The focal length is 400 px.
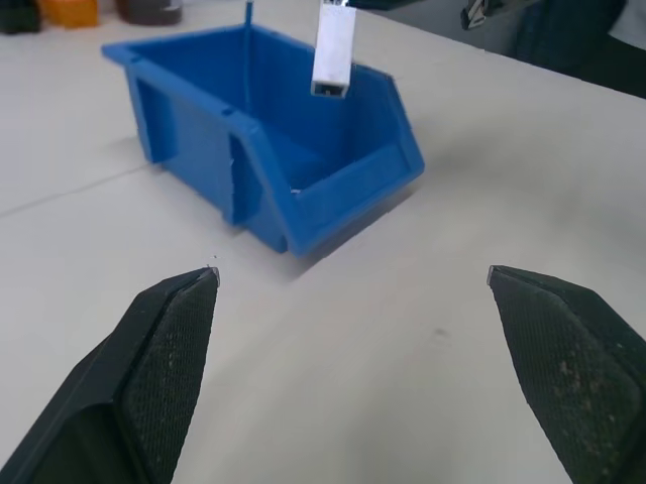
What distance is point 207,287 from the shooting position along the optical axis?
0.302 feet

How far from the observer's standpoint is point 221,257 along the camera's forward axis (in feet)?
0.803

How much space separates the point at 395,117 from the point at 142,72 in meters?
0.160

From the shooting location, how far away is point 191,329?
8.2cm

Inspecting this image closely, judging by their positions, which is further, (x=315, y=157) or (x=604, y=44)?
(x=604, y=44)

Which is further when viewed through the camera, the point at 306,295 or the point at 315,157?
the point at 315,157

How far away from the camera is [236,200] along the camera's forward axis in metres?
0.235

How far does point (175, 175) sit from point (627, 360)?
290 mm

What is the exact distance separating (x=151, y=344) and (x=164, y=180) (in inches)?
10.11

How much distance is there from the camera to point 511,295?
0.302 feet

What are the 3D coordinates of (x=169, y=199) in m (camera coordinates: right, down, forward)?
(-0.110, -0.032, 0.283)

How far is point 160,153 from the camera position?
0.937 ft

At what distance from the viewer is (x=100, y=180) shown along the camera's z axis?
293 mm

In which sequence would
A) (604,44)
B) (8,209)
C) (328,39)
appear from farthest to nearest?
1. (604,44)
2. (8,209)
3. (328,39)

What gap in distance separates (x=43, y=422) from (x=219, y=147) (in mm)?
186

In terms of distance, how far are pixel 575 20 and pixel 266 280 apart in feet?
3.087

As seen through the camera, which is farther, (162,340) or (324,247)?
(324,247)

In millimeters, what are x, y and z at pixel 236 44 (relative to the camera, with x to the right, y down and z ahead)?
(-69, -159, 315)

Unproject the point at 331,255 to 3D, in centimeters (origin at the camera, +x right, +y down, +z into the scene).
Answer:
(0.5, 0.8, 25.5)

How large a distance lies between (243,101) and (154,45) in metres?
0.088

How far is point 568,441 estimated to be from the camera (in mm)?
71

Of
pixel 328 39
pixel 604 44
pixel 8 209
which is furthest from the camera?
pixel 604 44

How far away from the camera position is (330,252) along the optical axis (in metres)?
0.258
